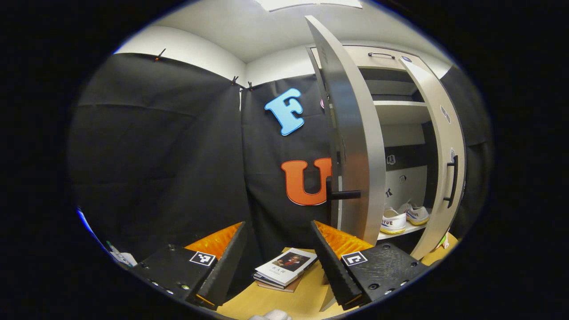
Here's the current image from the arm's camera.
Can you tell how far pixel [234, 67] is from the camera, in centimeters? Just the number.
124.3
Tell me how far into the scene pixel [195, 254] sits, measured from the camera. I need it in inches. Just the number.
2.4
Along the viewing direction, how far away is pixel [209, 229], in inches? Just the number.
23.5
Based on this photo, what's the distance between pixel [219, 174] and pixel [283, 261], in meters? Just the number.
0.619
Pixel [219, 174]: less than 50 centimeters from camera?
Nope
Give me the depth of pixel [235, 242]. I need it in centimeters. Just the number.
9.7
